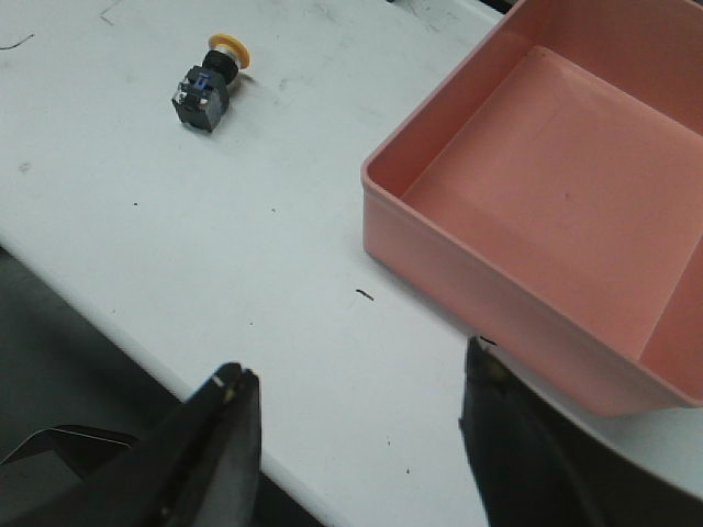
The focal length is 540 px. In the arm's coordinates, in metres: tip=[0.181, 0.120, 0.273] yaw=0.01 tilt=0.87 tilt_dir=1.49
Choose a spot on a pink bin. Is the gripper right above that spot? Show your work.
Pink bin: pixel (535, 197)
Where the gripper would land: (321, 501)
Offset right in the picture: about 0.178 m
Offset up in the picture: about 0.230 m
Picture right, in the arm's axes = (cos(yaw), sin(yaw)) = (cos(0.01), sin(0.01)) = (1.000, 0.010)
Picture up, in the arm's axes = (-sin(yaw), cos(yaw)) = (-0.010, 1.000)
Move = offset right * picture right + offset up * picture up = 0.178 * (1.000, 0.010) + 0.230 * (-0.010, 1.000) = (0.176, 0.232) m
Target = tip + move = (0.181, 0.120) + (0.176, 0.232) = (0.357, 0.352) m
Distance to move = sqrt(0.176^2 + 0.232^2) = 0.291 m
Lined up (within 0.02 m)? 0.291 >= 0.02, so no
